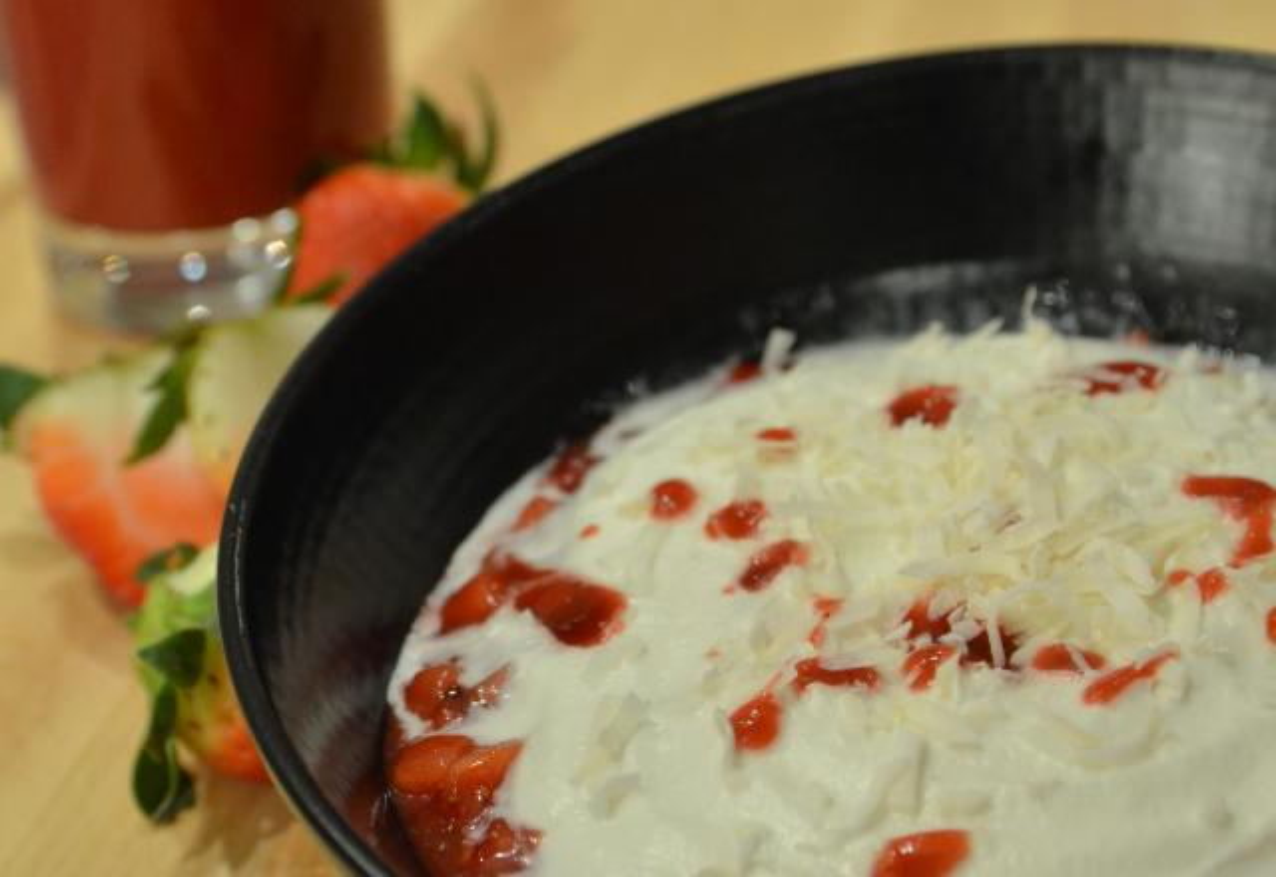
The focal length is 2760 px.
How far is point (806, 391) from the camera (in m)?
0.419
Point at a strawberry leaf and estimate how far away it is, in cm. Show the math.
Position in the image: (162, 764)
Edges: (162, 686), (162, 822)
Size in the image = 822 - 686 = 136 px
Actual size ≈ 2.0 cm
Distance from the camera = focal length × actual size / size in the image = 2760 × 2.0 / 136 = 40.6 cm
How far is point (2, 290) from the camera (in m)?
0.544
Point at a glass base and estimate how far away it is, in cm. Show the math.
Position in the image: (168, 272)
Edges: (52, 278), (290, 264)
Size in the image = √((290 - 52)² + (278 - 264)²) = 238 px
Actual size ≈ 4.5 cm
Distance from the camera = focal length × actual size / size in the image = 2760 × 4.5 / 238 = 52.2 cm
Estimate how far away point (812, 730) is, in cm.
35.0
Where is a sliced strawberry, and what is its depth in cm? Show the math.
Position in the image: (102, 477)
Edges: (68, 379), (140, 600)
Size in the image = √((140 - 68)² + (600 - 379)²) = 232 px
Actual size ≈ 3.8 cm
Distance from the camera = focal length × actual size / size in the image = 2760 × 3.8 / 232 = 45.2 cm
